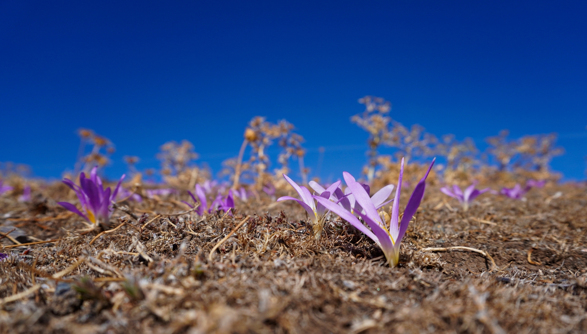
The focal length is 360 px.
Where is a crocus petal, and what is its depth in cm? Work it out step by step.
Pixel: (413, 203)
Edge pixels: (396, 243), (435, 157)
Size in the image = √((435 - 396)² + (243 - 157)²) = 94 px
Real size ≈ 3.5 cm
Depth = focal length × real size / size in the image = 360 × 3.5 / 94 = 13.4 cm
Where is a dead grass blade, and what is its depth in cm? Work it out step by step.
Pixel: (462, 247)
Edge pixels: (421, 249), (492, 257)
Size in the image = √((492 - 421)² + (257 - 249)²) = 71 px
Real size ≈ 3.4 cm
Depth = focal length × real size / size in the image = 360 × 3.4 / 71 = 17.2 cm
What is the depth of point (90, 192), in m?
0.192
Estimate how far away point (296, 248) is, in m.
0.144
